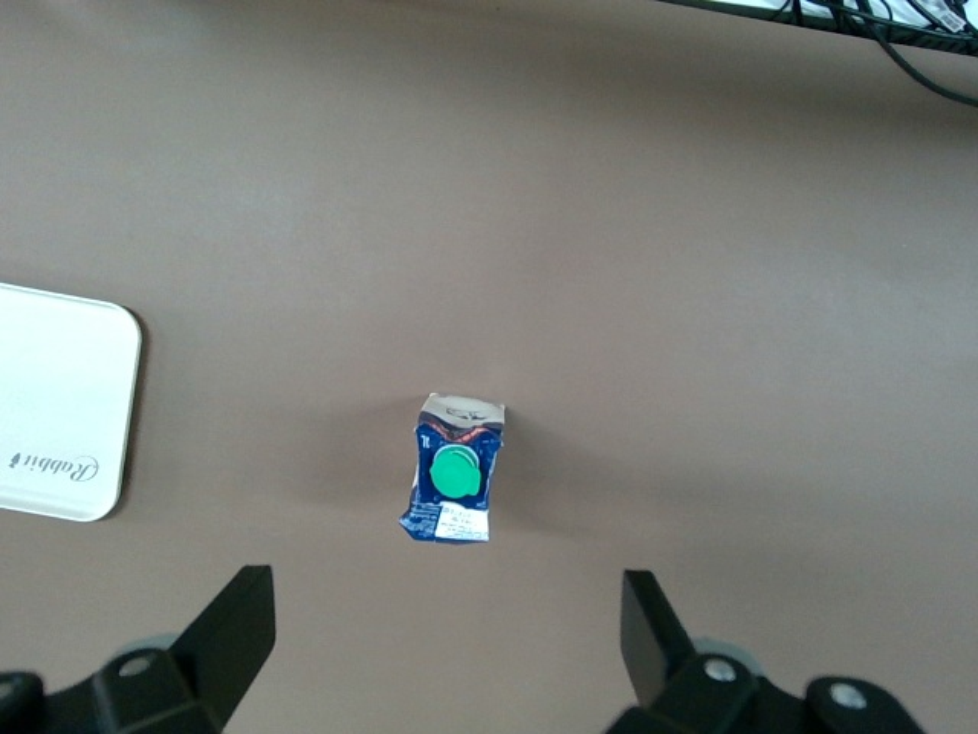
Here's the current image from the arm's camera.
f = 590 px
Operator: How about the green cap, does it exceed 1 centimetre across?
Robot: yep
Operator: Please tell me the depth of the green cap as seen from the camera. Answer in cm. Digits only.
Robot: 40.3
